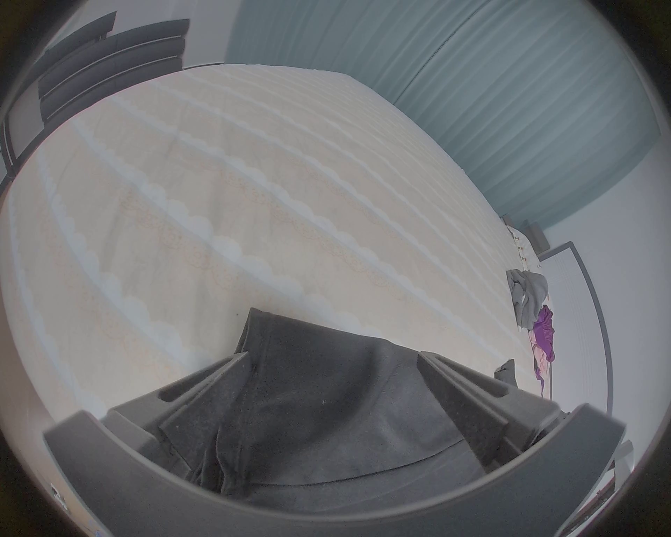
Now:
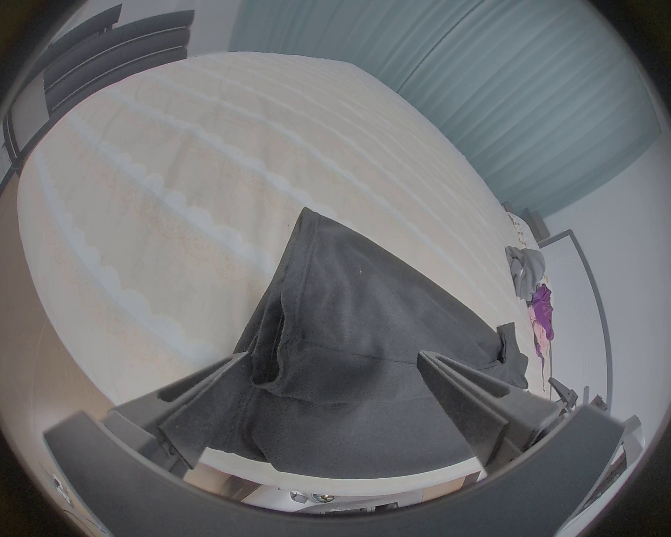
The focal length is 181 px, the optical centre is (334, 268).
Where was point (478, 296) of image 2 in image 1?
[475, 344]
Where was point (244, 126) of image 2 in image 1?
[197, 166]
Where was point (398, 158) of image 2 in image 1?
[391, 186]
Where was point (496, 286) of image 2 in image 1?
[496, 323]
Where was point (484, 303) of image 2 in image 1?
[482, 349]
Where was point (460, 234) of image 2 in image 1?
[459, 272]
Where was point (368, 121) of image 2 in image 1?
[357, 141]
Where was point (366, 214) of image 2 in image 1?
[343, 276]
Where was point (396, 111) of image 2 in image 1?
[392, 126]
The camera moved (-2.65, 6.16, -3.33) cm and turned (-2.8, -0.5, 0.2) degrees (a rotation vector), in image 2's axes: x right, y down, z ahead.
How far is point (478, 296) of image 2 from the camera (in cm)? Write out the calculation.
In image 1: (475, 344)
Lens distortion: too large to triangulate
Depth ~ 27.3 cm
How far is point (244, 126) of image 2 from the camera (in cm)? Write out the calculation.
In image 1: (197, 166)
Lens distortion: too large to triangulate
Depth ~ 16.5 cm
